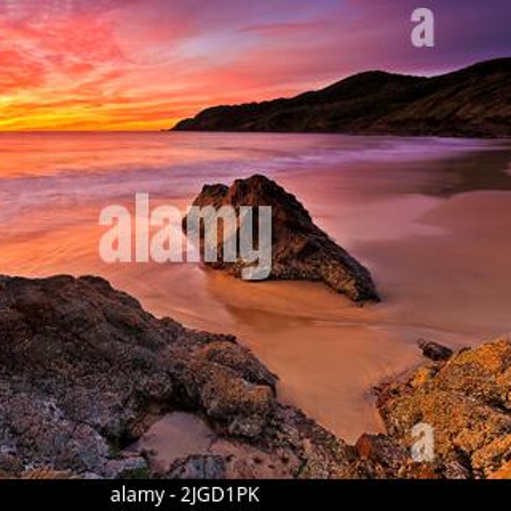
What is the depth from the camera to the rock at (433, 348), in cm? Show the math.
Opposite edges: (416, 342), (450, 356)
True size parallel to the image plane ≈ 34.3 cm
Size in pixels = √((450 - 416)² + (356 - 342)²) = 37 px
Focal length ≈ 480 px
Depth = focal length · true size / size in pixels = 480 · 34.3 / 37 = 445.0 cm
